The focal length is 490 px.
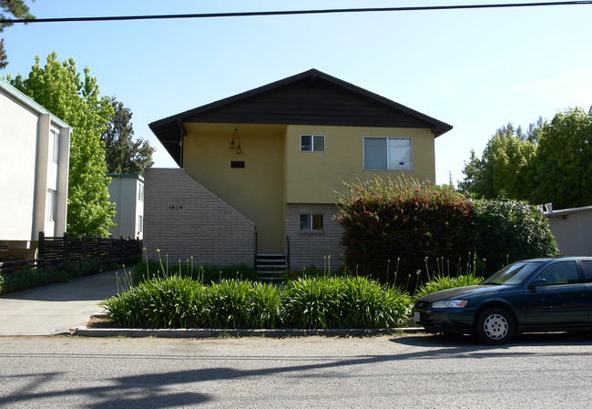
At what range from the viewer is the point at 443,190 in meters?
13.5

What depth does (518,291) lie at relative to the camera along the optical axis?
28.0ft

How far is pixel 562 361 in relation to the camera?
691cm

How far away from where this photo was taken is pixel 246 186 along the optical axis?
19578 mm

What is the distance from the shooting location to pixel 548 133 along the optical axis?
35.4 m

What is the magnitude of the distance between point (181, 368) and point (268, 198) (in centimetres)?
1325

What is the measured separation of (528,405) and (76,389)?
189 inches

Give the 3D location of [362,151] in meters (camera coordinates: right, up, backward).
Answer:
(2.44, 1.95, -18.17)

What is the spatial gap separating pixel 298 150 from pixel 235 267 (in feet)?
16.4

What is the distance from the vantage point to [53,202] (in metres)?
23.8

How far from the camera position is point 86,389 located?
5465 millimetres

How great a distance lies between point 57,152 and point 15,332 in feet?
54.9

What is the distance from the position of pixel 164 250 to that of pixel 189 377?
36.1ft

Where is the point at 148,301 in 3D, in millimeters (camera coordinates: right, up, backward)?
(-2923, -1918, -9766)

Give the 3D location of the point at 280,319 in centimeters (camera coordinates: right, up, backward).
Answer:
(-30, -229, -979)

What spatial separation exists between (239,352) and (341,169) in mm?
11286

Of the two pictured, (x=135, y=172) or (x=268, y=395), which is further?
(x=135, y=172)

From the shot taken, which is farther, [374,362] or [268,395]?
[374,362]

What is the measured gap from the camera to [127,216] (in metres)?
41.3

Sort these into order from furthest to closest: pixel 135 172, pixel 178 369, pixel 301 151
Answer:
pixel 135 172
pixel 301 151
pixel 178 369

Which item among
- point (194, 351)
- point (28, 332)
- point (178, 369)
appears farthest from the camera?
point (28, 332)

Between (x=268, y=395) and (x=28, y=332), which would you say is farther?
(x=28, y=332)

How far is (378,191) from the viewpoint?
13.5 metres
